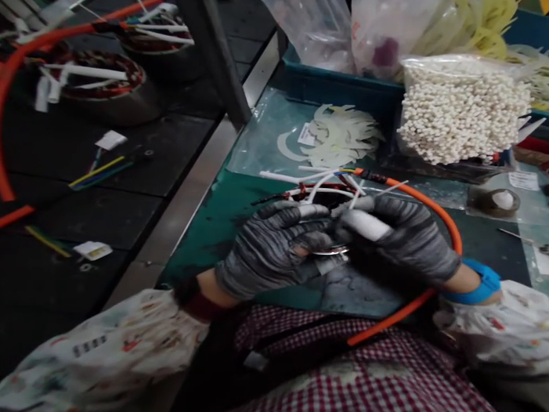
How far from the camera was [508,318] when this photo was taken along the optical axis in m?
0.188

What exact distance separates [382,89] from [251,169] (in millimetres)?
278

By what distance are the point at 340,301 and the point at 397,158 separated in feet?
0.937

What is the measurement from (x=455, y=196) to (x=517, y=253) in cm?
14.6

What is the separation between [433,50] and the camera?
0.285 meters

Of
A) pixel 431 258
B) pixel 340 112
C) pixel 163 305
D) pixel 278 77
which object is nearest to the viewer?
pixel 431 258

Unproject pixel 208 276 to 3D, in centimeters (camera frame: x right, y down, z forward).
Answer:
(-6.5, 9.8, 28.3)

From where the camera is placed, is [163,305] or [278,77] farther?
[278,77]

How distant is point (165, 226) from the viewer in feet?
1.276

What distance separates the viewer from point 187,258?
1.196 ft

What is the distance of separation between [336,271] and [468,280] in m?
0.163

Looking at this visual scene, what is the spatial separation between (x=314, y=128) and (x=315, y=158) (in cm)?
8.1

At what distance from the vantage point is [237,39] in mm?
549

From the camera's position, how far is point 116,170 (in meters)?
0.412

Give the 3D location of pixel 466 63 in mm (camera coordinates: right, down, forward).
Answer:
(235, -235, 252)

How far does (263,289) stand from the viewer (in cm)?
26.5

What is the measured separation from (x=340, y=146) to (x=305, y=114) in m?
0.119

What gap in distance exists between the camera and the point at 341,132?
0.398m

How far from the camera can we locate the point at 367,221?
0.212 m

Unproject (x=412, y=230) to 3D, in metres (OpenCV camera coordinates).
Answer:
(0.124, 0.030, 0.201)

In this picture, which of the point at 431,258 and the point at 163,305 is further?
the point at 163,305

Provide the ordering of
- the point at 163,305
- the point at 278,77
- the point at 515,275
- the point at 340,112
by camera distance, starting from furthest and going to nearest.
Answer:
the point at 278,77, the point at 340,112, the point at 515,275, the point at 163,305

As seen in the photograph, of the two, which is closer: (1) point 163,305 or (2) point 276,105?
(1) point 163,305
